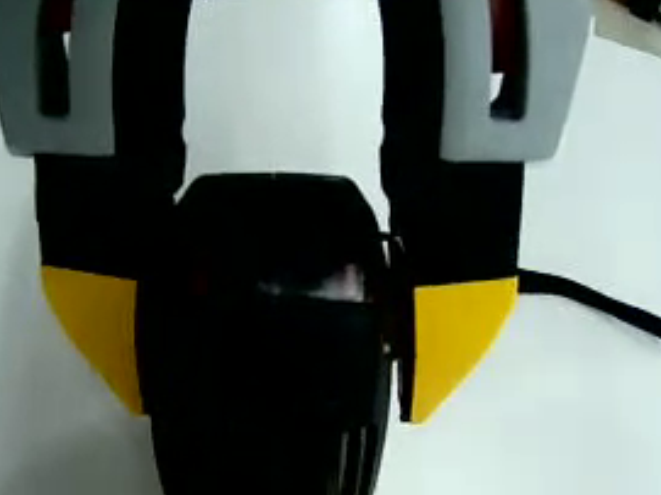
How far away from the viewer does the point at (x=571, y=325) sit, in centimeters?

Estimated at 19.4 cm.

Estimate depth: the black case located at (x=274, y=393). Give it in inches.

3.5 in or so.

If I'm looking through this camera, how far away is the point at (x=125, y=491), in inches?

It's roughly 5.2 in from the lens.

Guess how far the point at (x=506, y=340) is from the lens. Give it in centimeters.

The depth is 18.6 cm.

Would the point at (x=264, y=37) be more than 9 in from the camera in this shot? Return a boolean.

true

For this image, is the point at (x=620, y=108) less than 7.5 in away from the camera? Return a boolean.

false

